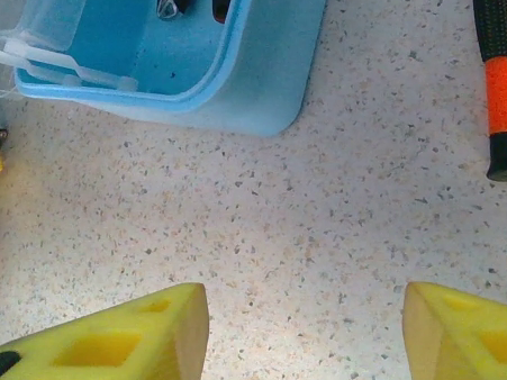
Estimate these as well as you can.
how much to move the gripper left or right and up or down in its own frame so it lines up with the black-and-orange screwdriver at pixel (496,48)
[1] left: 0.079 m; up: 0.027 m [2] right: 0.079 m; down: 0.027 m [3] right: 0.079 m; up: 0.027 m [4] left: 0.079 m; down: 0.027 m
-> 3
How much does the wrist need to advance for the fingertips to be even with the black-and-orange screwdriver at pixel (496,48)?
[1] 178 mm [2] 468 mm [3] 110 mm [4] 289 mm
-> 3
